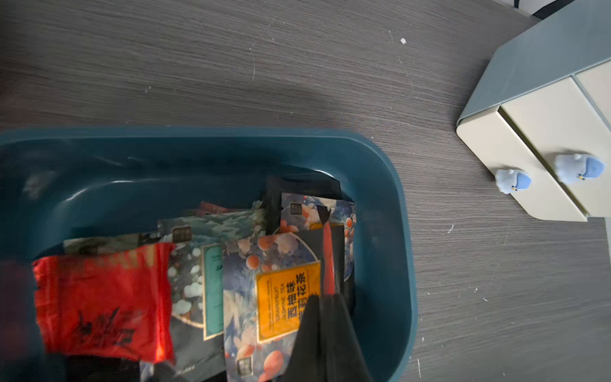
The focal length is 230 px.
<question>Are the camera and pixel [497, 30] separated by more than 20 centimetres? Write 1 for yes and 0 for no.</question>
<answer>1</answer>
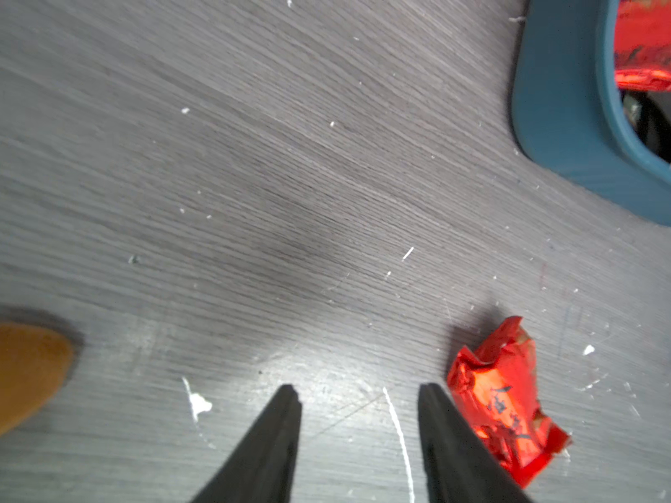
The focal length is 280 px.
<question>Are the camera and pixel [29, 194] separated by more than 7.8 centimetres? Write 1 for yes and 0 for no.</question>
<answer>1</answer>
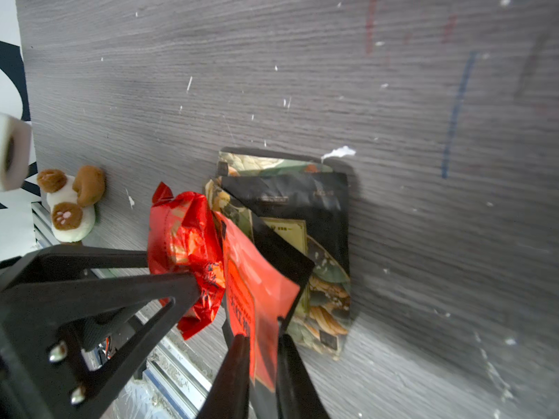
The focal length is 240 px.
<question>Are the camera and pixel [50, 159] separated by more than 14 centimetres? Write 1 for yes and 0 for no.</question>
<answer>1</answer>
